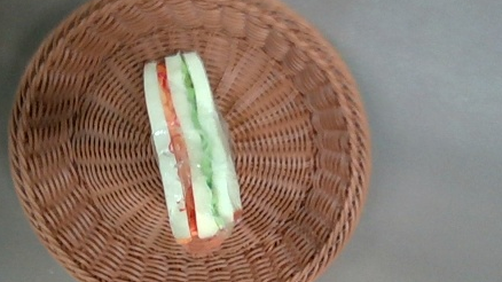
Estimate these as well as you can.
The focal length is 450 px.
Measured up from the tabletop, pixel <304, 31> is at 0.052 metres.
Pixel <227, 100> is 0.019 metres above the tabletop.
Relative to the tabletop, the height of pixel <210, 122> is 0.075 metres.
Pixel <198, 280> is 0.028 metres above the tabletop.
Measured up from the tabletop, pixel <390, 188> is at 0.000 metres.
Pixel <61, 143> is 0.022 metres above the tabletop.
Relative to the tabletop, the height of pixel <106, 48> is 0.022 metres.
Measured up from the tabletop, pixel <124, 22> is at 0.033 metres.
